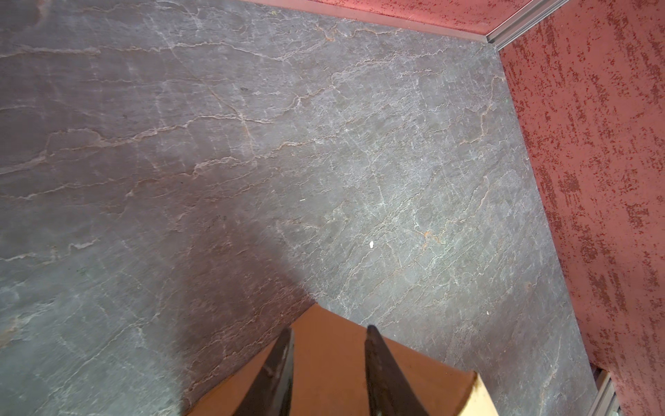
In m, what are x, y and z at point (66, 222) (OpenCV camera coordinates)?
(-0.187, 0.010, 0.165)

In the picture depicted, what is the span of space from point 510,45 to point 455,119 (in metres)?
0.314

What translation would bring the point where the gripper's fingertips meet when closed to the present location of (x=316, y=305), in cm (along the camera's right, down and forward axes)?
(-1.3, 4.1, 14.1)

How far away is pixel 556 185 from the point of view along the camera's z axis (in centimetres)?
51.3

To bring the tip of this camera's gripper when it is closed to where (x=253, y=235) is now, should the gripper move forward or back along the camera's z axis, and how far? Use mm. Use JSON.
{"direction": "forward", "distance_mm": 127}

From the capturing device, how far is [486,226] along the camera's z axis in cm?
38.9

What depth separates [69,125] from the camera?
174 mm

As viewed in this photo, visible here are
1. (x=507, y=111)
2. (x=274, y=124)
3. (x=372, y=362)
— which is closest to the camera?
(x=372, y=362)

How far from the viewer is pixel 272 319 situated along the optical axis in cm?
21.7

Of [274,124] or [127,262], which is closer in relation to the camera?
[127,262]

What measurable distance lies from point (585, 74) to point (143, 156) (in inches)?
28.12

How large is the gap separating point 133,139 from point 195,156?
4.5 cm

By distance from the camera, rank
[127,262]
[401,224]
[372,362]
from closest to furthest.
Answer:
1. [372,362]
2. [127,262]
3. [401,224]

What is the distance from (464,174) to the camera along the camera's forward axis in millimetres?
384

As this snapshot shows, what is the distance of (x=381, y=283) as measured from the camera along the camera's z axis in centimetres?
27.8

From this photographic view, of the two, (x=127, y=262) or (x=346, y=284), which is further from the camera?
(x=346, y=284)

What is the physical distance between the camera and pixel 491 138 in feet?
1.434

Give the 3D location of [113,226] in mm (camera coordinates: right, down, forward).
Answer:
(-163, 14, 177)

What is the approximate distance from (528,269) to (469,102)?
30.4 cm

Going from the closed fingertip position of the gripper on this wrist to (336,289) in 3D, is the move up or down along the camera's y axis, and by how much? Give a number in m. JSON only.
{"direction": "down", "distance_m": 0.033}

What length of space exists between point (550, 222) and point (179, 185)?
0.722m

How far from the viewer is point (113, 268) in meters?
0.173

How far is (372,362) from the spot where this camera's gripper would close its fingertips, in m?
0.022

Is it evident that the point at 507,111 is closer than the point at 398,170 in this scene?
No

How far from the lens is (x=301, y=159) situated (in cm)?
25.5

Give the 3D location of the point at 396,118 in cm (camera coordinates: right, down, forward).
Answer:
(9.4, -11.7, 33.1)

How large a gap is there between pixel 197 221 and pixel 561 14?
0.715 metres
